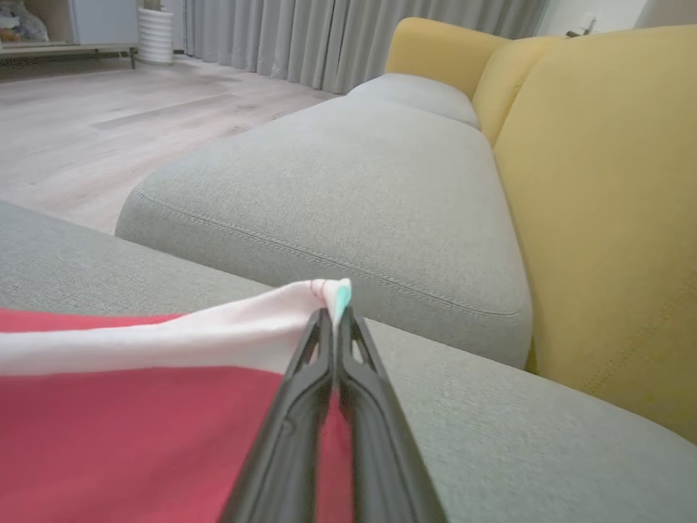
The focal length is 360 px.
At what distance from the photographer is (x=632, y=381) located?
0.366 metres

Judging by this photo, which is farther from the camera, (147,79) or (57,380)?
(147,79)

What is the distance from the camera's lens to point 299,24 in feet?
10.278

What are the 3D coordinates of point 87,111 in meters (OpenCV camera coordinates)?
(-1.217, -0.702, 1.640)

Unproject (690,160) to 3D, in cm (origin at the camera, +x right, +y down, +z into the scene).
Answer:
(32.4, -9.6, 34.9)

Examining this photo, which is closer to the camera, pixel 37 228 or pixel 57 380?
pixel 57 380

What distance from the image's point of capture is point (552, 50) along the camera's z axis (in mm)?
1100

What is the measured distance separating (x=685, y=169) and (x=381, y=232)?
30.6cm

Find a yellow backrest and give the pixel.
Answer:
[651,217]

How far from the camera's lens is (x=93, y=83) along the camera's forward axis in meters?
2.039

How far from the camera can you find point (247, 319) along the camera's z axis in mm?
192

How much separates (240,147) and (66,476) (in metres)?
0.535

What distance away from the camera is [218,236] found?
0.436 m

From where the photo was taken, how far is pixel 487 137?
4.483 feet

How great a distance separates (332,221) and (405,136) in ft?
1.637

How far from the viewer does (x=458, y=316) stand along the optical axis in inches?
16.46

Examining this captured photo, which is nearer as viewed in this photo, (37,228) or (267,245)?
(37,228)

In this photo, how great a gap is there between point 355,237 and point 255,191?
149 millimetres
